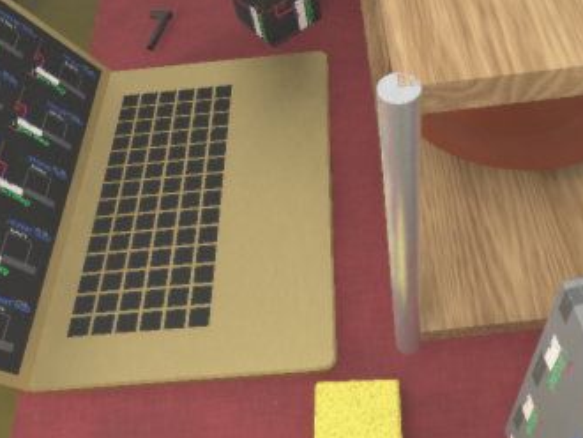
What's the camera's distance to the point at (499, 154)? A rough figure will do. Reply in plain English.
Somewhere near 0.51 metres.
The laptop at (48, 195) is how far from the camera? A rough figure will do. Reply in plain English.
0.56 metres.
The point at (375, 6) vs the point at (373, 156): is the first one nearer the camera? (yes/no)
no
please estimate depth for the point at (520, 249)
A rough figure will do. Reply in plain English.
I'd say 0.47 metres.
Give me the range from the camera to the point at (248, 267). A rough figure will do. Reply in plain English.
Close to 0.51 metres.
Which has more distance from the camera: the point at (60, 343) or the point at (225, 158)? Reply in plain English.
My answer is the point at (225, 158).
